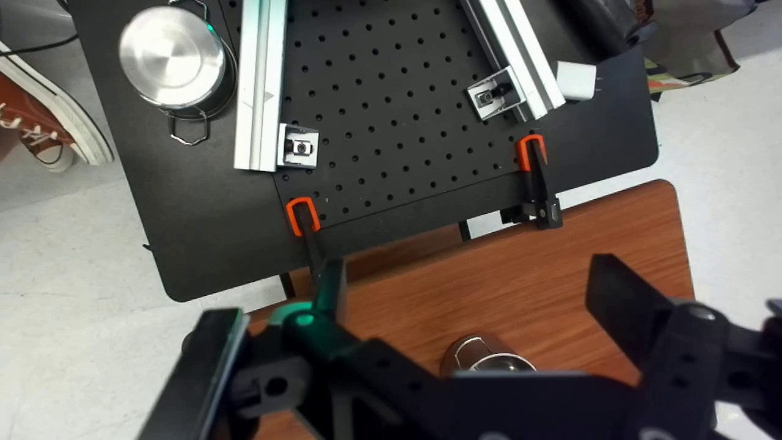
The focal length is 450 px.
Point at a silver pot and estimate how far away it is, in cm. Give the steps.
Position in the image: (178, 62)
Opposite edges: (139, 94), (225, 45)
Apparent size = √((225 - 139)² + (94 - 45)²) = 99 px
Actual size ≈ 8.7 cm
Distance = focal length × actual size / apparent size = 450 × 8.7 / 99 = 39.5 cm
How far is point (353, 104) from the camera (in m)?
0.484
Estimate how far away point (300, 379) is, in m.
0.108
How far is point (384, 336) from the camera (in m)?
0.514
